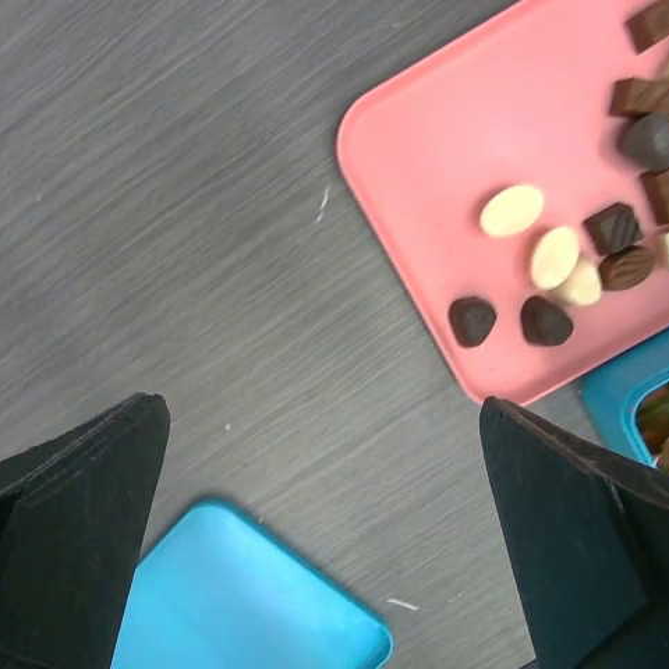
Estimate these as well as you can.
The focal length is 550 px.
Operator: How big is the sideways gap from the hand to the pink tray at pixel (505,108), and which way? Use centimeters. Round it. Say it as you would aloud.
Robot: Right eleven centimetres.
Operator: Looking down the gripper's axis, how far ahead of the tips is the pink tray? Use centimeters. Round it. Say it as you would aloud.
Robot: Twenty-three centimetres.
